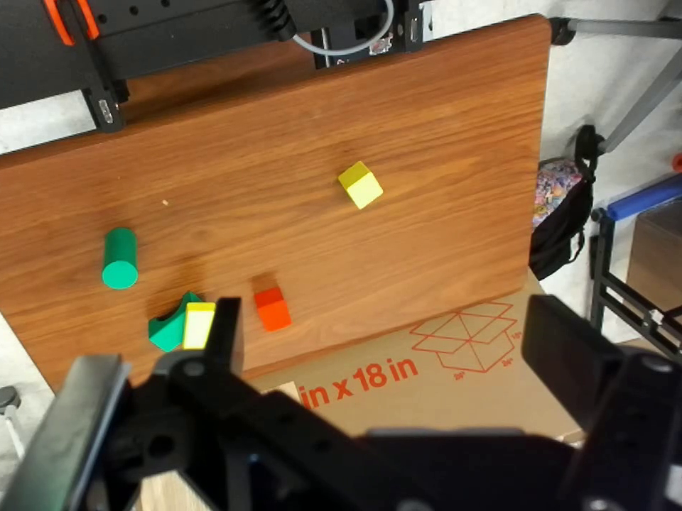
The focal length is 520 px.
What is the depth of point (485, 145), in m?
0.574
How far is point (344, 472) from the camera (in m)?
0.077
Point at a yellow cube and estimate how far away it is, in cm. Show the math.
Pixel: (359, 183)
Endpoints: (349, 168), (372, 201)
Apparent size = √((372 - 349)² + (201 - 168)²) = 40 px
Actual size ≈ 4.1 cm
Distance = focal length × actual size / apparent size = 520 × 4.1 / 40 = 53.3 cm
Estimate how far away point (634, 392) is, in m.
0.102
